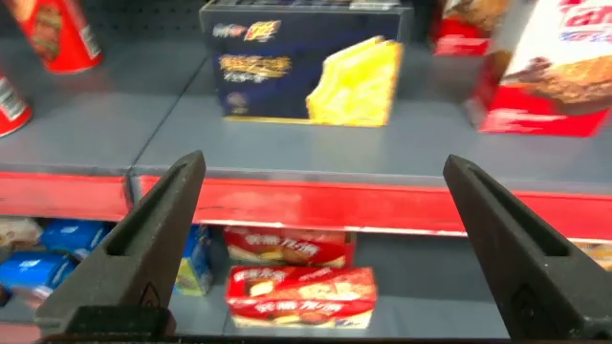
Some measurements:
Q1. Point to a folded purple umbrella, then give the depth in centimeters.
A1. No folded purple umbrella in view.

Q2. which one closer to camera, the spot at (90, 206) or the spot at (173, 193)?
A2. The spot at (173, 193).

Q3. Give me the depth of the spot at (423, 182).
A3. 26.6 centimeters.

Q4. At what distance from the camera does the navy box at pixel (306, 66) appear?
A4. 27.3 centimeters.

